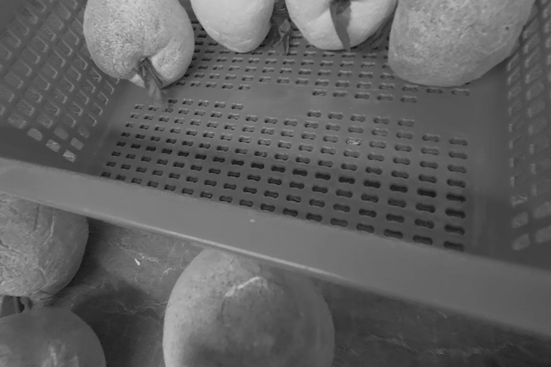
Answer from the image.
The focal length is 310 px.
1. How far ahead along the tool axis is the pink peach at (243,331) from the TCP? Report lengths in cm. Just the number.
1.4
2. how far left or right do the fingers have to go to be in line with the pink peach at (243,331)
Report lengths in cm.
0.5 to the left
